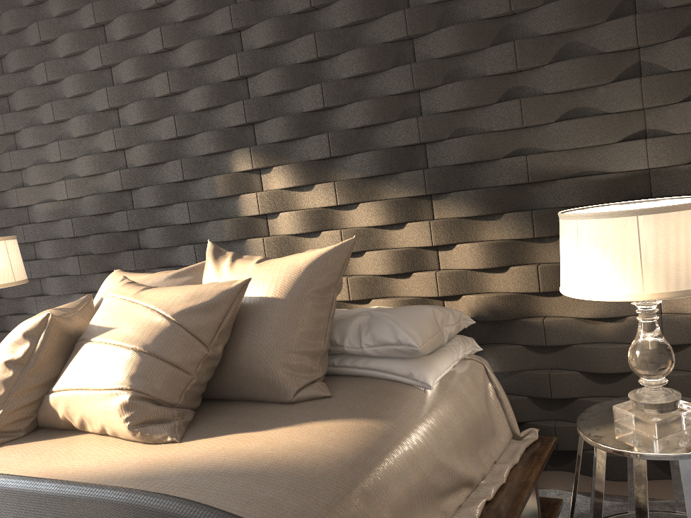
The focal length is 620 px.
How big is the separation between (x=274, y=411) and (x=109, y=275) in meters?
1.11

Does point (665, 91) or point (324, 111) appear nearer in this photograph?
point (665, 91)

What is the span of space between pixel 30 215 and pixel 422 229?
236cm

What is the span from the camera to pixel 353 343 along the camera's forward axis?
2.11 meters

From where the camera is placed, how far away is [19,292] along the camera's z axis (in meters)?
3.71

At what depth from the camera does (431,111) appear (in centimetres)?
235

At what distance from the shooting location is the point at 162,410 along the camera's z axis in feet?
5.85

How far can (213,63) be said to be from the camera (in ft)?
9.28

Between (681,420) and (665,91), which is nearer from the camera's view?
(681,420)

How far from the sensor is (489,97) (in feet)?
7.21

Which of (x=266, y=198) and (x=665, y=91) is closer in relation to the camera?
(x=665, y=91)

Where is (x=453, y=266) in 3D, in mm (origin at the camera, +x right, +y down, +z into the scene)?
(417, 28, 2384)

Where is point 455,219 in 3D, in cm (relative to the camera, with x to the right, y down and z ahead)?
(42, -15, 234)

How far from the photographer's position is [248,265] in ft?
7.02

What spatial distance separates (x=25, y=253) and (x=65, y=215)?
42 centimetres

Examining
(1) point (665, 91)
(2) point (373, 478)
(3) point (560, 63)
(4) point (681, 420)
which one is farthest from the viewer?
(3) point (560, 63)

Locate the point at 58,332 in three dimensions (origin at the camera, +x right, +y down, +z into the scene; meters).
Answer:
(-0.85, 0.22, 1.97)

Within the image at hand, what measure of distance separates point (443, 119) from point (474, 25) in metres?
0.35

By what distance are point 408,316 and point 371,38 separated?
1.11 metres

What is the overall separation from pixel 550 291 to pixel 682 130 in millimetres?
693

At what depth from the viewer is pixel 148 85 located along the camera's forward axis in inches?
120

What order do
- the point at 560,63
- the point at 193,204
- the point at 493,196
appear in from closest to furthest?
the point at 560,63, the point at 493,196, the point at 193,204

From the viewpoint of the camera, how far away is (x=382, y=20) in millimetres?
2376
